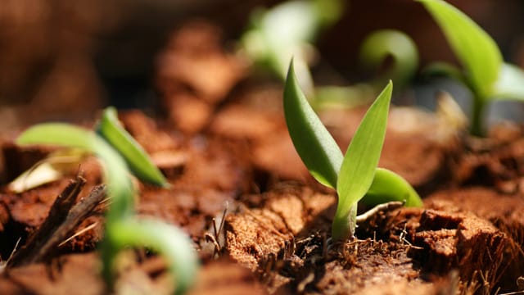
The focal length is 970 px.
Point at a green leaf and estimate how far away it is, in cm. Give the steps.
Location: (363, 155)
Edges: (340, 217), (390, 81)
Size in pixels = √((390 - 340)² + (217 - 81)²) = 145 px
Actual size ≈ 2.4 cm
Distance from the camera = focal length · actual size / size in pixels = 970 · 2.4 / 145 = 16.1 cm
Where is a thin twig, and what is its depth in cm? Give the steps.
Location: (58, 224)
Edges: (9, 267), (99, 185)
Size in pixels = √((99 - 9)² + (267 - 185)²) = 122 px
Actual size ≈ 2.0 cm
Distance from the camera = focal length · actual size / size in pixels = 970 · 2.0 / 122 = 15.9 cm
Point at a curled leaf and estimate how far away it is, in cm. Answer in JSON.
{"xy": [390, 189], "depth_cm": 17.8}
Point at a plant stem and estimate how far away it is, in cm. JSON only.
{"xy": [477, 116], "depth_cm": 22.3}
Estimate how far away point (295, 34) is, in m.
0.290
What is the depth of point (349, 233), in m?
0.170
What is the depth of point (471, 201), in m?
0.197
